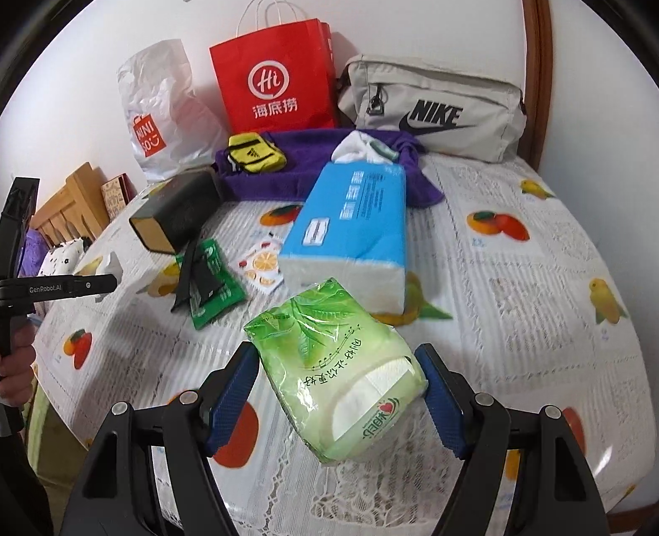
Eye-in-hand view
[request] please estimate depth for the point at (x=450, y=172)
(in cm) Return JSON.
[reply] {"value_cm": 35.5}
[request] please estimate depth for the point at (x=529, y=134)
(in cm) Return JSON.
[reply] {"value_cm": 44.7}
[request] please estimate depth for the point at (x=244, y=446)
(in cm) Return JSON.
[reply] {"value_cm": 13.3}
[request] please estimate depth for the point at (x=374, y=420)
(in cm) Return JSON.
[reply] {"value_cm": 8.1}
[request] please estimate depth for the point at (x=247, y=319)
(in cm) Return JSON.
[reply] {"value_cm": 20.5}
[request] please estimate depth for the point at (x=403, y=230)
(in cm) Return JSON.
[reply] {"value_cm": 17.9}
